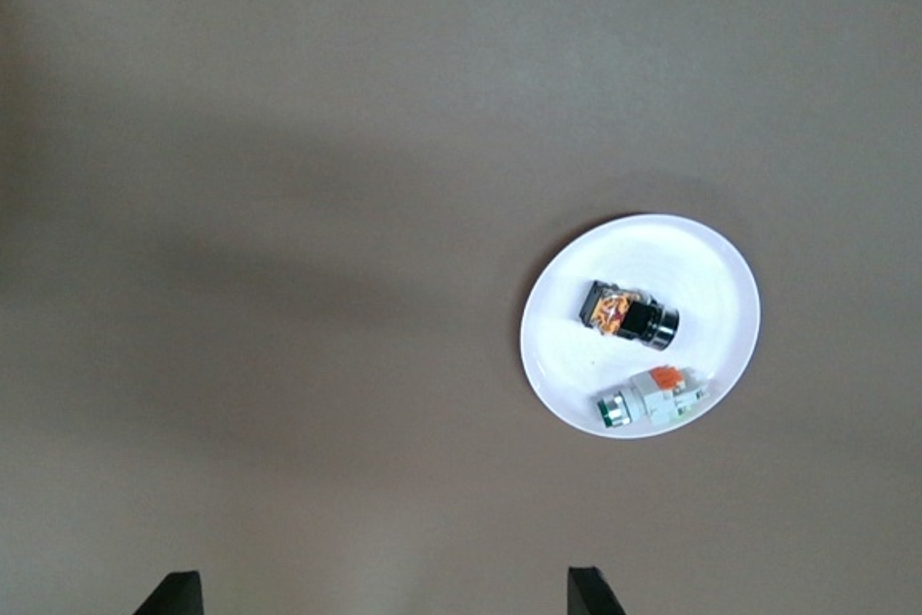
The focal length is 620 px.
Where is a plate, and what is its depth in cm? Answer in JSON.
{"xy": [668, 256], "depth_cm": 46.8}
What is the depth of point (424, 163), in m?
0.45
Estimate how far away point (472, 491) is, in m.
0.56
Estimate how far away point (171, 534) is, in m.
0.58
